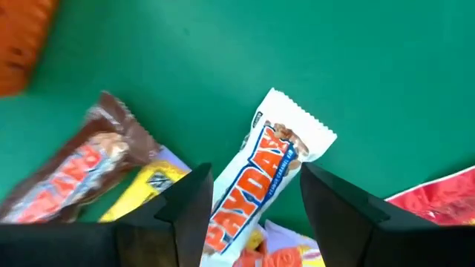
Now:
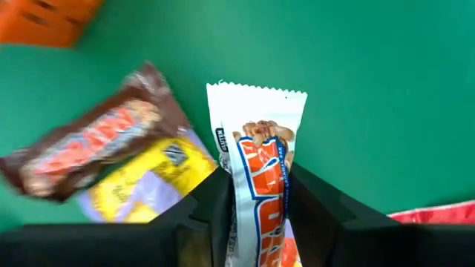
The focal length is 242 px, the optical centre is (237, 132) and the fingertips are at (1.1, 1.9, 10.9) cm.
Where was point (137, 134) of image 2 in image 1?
[106, 169]
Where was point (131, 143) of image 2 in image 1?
[102, 180]
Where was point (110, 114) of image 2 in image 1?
[75, 154]
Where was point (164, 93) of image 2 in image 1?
[127, 119]
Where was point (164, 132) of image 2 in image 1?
[135, 161]
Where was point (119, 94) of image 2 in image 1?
[81, 132]
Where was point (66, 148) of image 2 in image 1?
[34, 199]
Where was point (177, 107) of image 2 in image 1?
[144, 131]
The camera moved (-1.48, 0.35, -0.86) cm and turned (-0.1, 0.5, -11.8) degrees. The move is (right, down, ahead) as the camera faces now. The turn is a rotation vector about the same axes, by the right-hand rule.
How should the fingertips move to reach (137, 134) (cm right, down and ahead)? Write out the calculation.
In image 1: (106, 169)
Lens distortion: small
Without the rotation = (106, 169) rotated by (0.1, -0.5, 11.8) degrees = (99, 141)
Disparity in x = 99 - 137 = -38 px
Pixels from centre = 99 - 237 = -138 px
Depth = (focal length * move right - pixels from centre * move ahead) / disparity = (242 * (-1.48) - (-138) * (-0.86)) / (-38) = (-358.16 - 118.68) / (-38) = -476.84 / (-38) = 12.5 cm
Right of the camera = (x - centre x) * depth / focal length = (137 - 237) * 12.5 / 242 = -5.2 cm
Down from the camera = (y - centre y) * depth / focal length = (134 - 132) * 12.5 / 242 = 0.1 cm
Offset = (right, down, depth) - fingertips = (-5.2, 0.1, 12.5) - (1.1, 1.9, 10.9) = (-6.3, -1.8, 1.6) cm
Between the fingers? no
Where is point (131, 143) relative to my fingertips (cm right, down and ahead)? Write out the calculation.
In image 1: (102, 180)
Lens distortion: small
Without the rotation = (102, 180) rotated by (0.1, -0.5, 11.8) degrees = (92, 151)
Disparity in x = 92 - 131 = -39 px
Pixels from centre = 92 - 237 = -145 px
Depth = (focal length * move right - pixels from centre * move ahead) / disparity = (242 * (-1.48) - (-145) * (-0.86)) / (-39) = (-358.16 - 124.7) / (-39) = -482.86 / (-39) = 12.4 cm
Right of the camera = (x - centre x) * depth / focal length = (131 - 237) * 12.4 / 242 = -5.4 cm
Down from the camera = (y - centre y) * depth / focal length = (143 - 132) * 12.4 / 242 = 0.6 cm
Offset = (right, down, depth) - fingertips = (-5.4, 0.6, 12.4) - (1.1, 1.9, 10.9) = (-6.5, -1.3, 1.5) cm
Between the fingers? no
